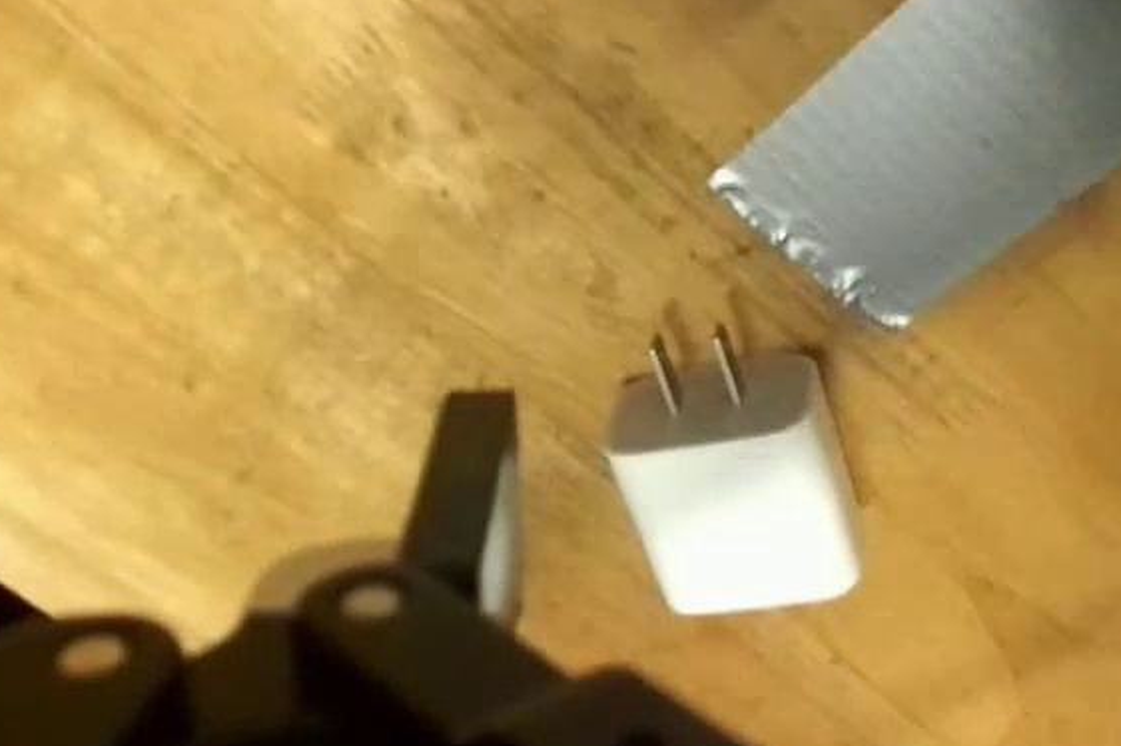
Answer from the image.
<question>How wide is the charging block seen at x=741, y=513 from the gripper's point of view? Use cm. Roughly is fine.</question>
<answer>Approximately 4 cm.</answer>
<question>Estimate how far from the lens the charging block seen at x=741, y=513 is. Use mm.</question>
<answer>281 mm.</answer>
